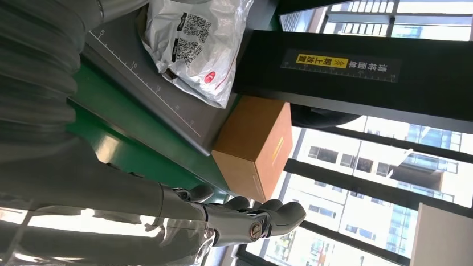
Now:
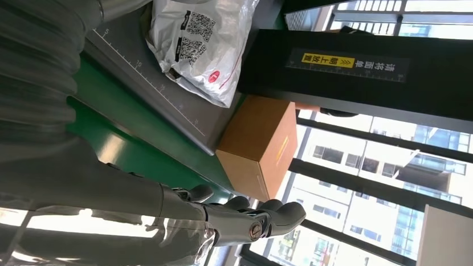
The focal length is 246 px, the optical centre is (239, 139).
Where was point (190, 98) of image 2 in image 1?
[185, 98]
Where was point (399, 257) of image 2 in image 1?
[393, 256]
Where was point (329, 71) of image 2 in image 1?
[323, 71]
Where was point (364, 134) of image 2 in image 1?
[358, 134]
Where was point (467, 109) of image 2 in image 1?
[457, 108]
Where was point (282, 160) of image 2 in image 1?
[278, 160]
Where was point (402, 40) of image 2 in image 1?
[394, 41]
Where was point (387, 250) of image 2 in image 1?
[382, 249]
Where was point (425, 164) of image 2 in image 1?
[418, 163]
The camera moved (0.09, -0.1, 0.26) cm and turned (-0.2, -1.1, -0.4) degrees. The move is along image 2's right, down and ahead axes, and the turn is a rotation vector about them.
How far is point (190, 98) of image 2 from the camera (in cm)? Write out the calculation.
Same point in image 1: (185, 98)
Lens distortion: small
With the camera's turn undone = (185, 98) rotated by (0.2, 1.1, 0.4) degrees = (190, 97)
Shift in y = 97 - 98 = -1 px, too small to triangulate
Depth by eye ≈ 40.1 cm
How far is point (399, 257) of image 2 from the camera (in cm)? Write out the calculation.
Same point in image 1: (393, 256)
Lens distortion: small
With the camera's turn undone = (393, 256) rotated by (0.2, 1.1, 0.4) degrees = (399, 257)
Shift in x = 399 - 399 = 0 px, too small to triangulate
Depth by eye ≈ 265.1 cm
